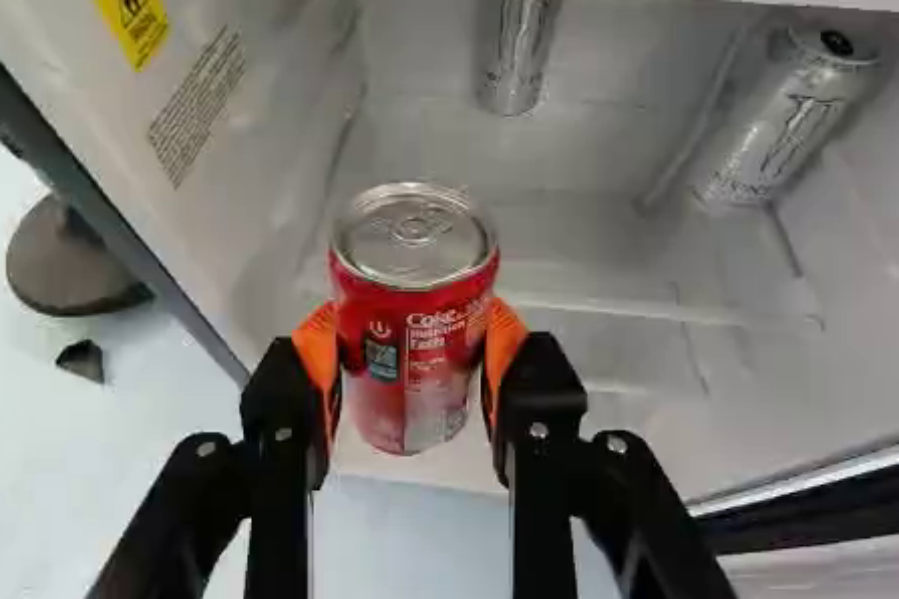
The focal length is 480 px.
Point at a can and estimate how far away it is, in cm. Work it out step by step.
Pixel: (413, 246)
Edges: (336, 318), (485, 318)
Size in the image = 485 − 336 = 149 px
True size ≈ 4.8 cm
Depth = focal length × true size ÷ size in the image = 480 × 4.8 ÷ 149 = 15.5 cm
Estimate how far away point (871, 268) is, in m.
0.306
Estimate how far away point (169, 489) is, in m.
0.112
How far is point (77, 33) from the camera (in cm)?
14.3
